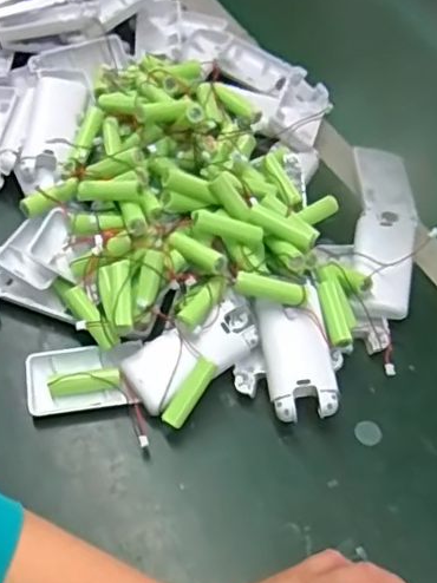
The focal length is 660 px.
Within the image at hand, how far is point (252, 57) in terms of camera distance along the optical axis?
0.67m

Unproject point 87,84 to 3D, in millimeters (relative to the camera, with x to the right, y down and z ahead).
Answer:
(-117, -182, 593)

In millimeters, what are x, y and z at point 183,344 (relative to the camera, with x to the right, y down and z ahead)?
(-25, 37, 454)

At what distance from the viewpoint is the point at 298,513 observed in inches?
16.57

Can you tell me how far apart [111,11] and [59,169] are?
19.4 centimetres

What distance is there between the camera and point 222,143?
20.67 inches

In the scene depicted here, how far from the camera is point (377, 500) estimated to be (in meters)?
0.43

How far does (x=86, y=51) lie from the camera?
62.6 cm

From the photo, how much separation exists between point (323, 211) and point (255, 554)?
0.26 m

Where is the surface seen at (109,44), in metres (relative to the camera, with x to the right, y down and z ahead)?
(-0.104, -0.231, 0.632)

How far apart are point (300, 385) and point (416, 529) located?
0.387 feet

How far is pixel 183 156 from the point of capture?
53.0 cm

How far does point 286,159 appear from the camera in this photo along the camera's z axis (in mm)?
547

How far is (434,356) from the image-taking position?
49.6 cm

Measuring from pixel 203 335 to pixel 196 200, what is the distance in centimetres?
10.5

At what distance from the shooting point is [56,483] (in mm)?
429

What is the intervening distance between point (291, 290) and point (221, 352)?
0.209 ft
